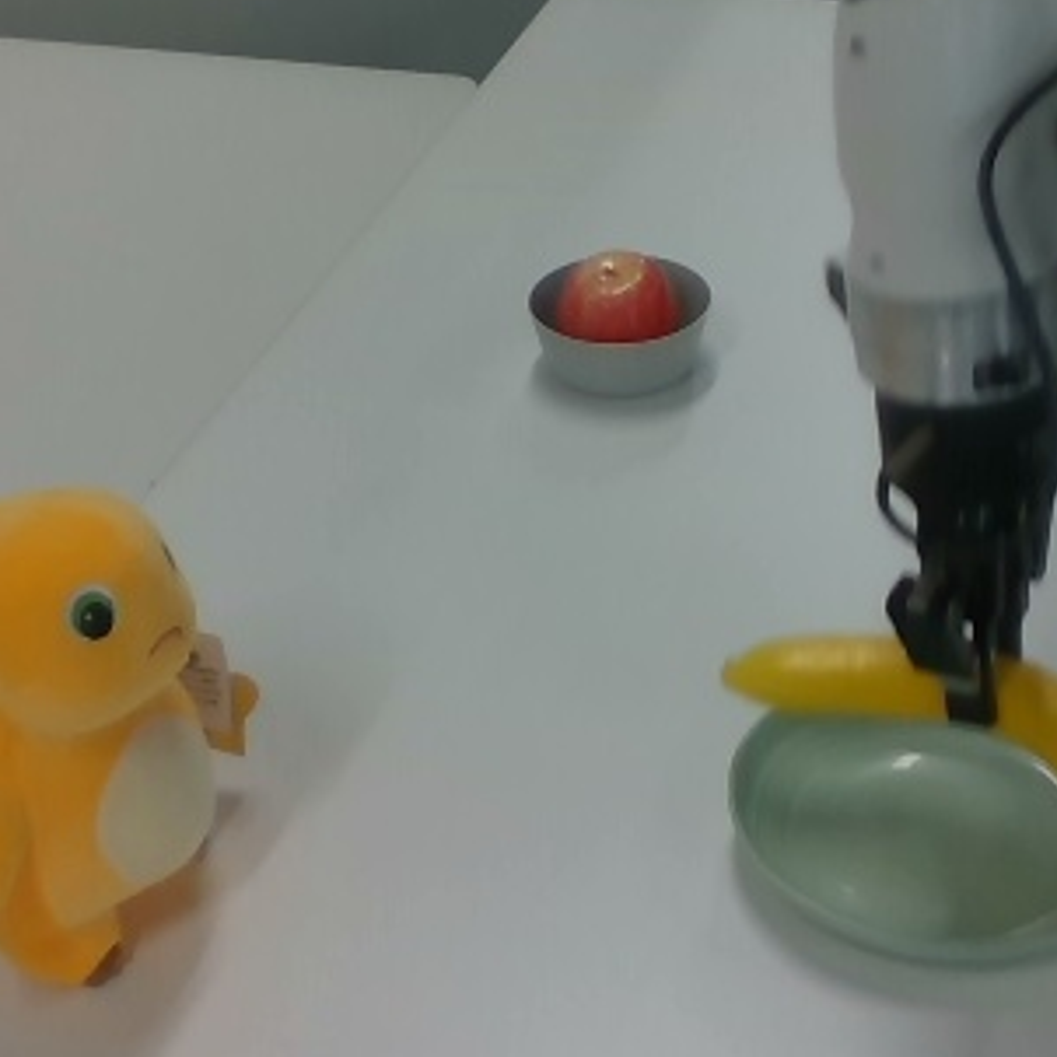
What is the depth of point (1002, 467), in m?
0.887
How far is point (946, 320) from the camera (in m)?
0.846
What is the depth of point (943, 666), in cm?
94.0
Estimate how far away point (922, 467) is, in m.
0.898
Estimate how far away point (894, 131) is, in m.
0.812
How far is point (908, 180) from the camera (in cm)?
81.9
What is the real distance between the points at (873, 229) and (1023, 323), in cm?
7.1
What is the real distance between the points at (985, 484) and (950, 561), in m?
0.039
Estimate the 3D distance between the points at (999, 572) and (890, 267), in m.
0.161
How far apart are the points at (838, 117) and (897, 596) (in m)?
0.205
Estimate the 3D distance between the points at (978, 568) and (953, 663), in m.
0.042
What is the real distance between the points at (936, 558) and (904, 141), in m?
0.191
